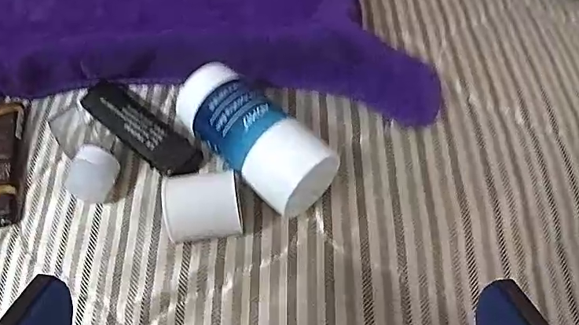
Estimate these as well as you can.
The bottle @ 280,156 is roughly 32 millimetres across.
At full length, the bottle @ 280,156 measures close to 80 millimetres.
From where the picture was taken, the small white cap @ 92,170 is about 215 millimetres away.
